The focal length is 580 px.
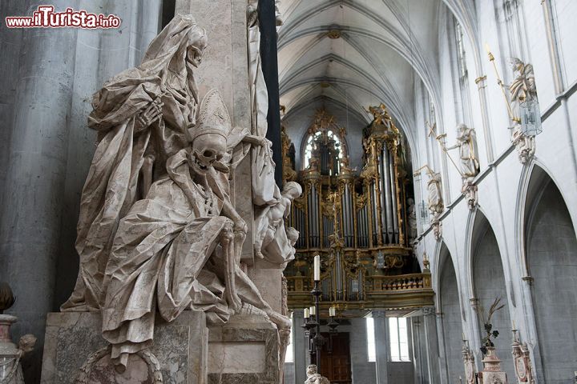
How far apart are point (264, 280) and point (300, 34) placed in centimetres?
1548

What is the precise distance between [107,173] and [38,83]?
95cm

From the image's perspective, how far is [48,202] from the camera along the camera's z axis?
327cm

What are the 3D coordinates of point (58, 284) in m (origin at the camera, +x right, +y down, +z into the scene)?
(-1.32, 0.53, 3.35)

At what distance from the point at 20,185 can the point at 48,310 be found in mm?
707

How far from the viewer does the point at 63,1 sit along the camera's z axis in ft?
12.3

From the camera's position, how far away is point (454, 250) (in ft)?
51.9

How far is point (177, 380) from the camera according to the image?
8.54 ft

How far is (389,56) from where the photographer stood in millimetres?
20016

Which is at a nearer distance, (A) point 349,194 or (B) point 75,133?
(B) point 75,133

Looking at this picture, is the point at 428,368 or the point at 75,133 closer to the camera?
the point at 75,133

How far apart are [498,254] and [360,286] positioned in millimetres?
4843

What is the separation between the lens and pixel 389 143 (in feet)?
69.0

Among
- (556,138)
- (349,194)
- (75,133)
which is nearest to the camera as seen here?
(75,133)

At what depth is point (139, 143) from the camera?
10.3ft

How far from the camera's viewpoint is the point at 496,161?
12.5 metres

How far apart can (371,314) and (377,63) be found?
27.9 feet

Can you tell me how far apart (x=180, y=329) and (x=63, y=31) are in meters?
2.09

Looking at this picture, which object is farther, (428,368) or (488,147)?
(428,368)

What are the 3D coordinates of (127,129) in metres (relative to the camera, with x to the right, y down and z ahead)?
(-0.83, -0.32, 3.00)

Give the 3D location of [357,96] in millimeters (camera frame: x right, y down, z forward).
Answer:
(2765, -3864, 23594)

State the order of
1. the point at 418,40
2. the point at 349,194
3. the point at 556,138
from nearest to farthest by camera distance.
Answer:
the point at 556,138
the point at 418,40
the point at 349,194

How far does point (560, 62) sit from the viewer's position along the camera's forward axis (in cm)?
981
